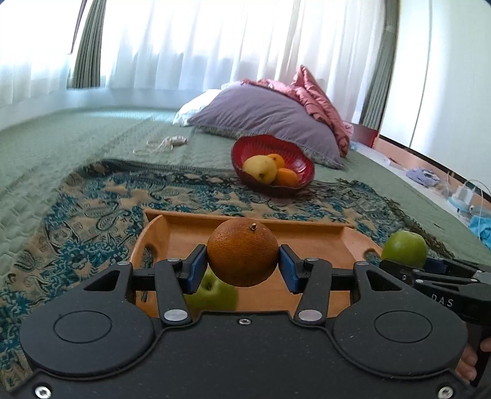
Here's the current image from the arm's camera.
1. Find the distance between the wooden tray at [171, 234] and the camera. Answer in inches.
~12.4 inches
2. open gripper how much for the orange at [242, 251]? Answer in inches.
~1.7 inches
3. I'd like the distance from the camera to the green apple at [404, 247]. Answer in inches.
~7.5 inches
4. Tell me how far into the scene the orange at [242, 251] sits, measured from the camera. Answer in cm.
~12.5 centimeters
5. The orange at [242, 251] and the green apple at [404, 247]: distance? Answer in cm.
~18.1 centimeters
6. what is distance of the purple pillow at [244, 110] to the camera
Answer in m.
~0.919 meters
